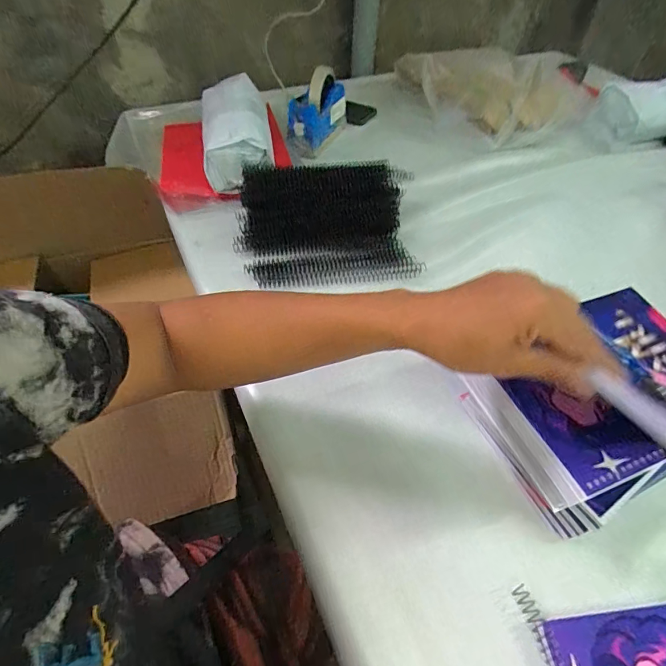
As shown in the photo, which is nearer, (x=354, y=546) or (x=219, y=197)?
(x=354, y=546)

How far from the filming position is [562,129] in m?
0.790

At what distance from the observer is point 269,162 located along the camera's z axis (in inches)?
24.54

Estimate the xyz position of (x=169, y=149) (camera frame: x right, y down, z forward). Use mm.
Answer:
(-337, -377, 830)

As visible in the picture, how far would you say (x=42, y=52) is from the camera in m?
0.770

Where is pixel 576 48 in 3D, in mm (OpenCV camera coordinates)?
(802, -939, 1330)

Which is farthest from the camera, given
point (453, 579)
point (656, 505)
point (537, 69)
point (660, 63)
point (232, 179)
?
point (660, 63)

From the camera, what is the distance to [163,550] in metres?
0.417

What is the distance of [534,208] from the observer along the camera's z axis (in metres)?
0.687

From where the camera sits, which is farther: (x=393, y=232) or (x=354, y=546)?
(x=393, y=232)

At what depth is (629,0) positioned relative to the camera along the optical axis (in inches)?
48.54

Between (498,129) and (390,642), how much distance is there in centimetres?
79.9

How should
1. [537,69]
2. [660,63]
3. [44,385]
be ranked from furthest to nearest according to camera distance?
[660,63] > [537,69] > [44,385]

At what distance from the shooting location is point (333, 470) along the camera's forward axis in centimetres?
37.2

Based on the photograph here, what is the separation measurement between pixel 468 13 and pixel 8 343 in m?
1.477

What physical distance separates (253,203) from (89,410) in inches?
16.30

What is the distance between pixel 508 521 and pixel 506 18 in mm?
1463

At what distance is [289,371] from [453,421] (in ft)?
0.621

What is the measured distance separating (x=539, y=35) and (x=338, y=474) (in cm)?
154.9

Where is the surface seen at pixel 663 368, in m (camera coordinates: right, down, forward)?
(0.275, 0.030, 0.335)

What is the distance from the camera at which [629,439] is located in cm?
30.5

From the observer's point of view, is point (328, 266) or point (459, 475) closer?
point (459, 475)

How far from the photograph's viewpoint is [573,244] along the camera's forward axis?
2.257ft
